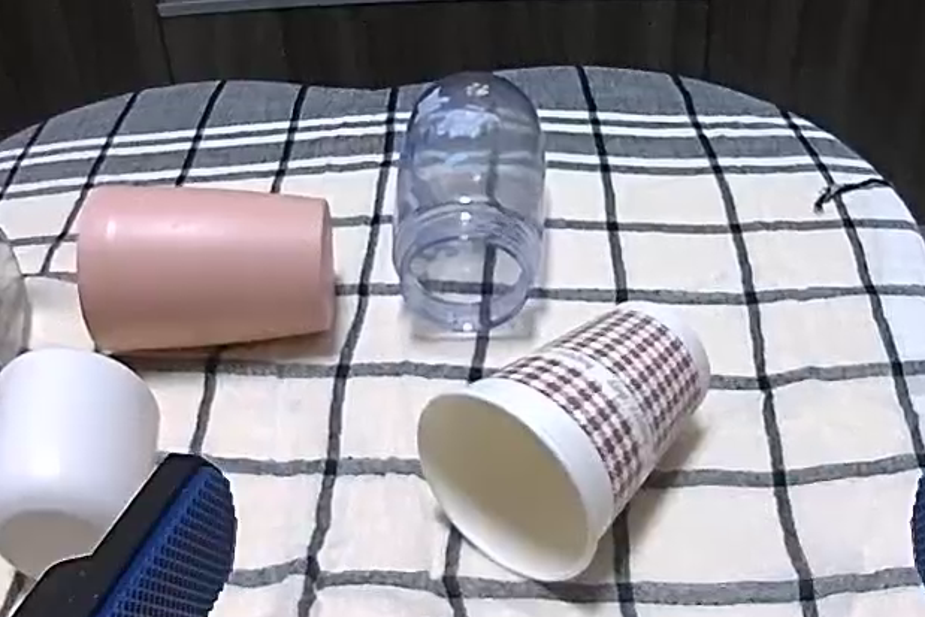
Prompt: If the paper cup @ column 568, row 441 slid into the white cup @ column 60, row 448, which way would the white cup @ column 60, row 448 get knocked from the camera's view, left or right?
Response: left

Prompt: A card covers exactly one half of the image, left or right. Which half must it be if the white cup @ column 60, row 448 is hidden?
Response: left

